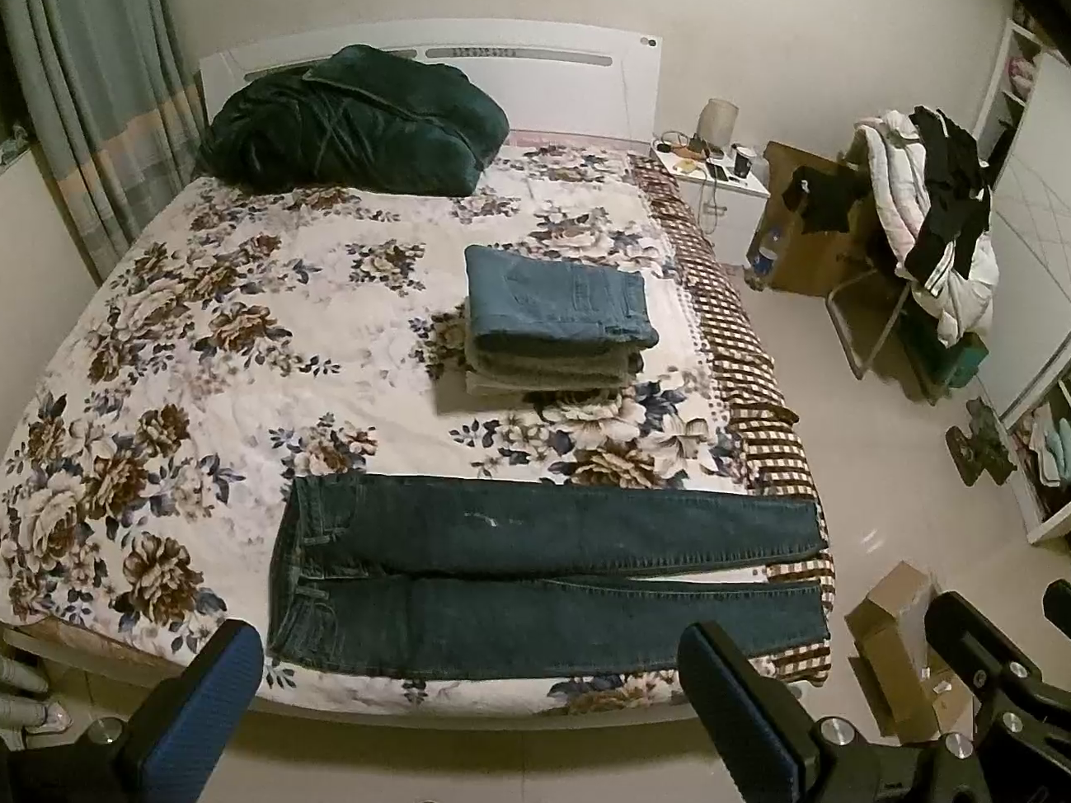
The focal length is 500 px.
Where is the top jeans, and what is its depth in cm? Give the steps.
Pixel: (392, 575)
Edges: (545, 676), (555, 486)
Size in pixels = sqrt((555 - 545)^2 + (676 - 486)^2) = 190 px
True size: about 29.8 cm
Depth = focal length * true size / size in pixels = 500 * 29.8 / 190 = 78.4 cm
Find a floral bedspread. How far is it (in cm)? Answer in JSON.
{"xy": [264, 340], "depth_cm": 98.6}
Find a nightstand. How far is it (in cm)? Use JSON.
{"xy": [726, 207], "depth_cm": 158.7}
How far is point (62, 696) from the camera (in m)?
1.013
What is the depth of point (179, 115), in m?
1.394
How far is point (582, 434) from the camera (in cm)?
85.6
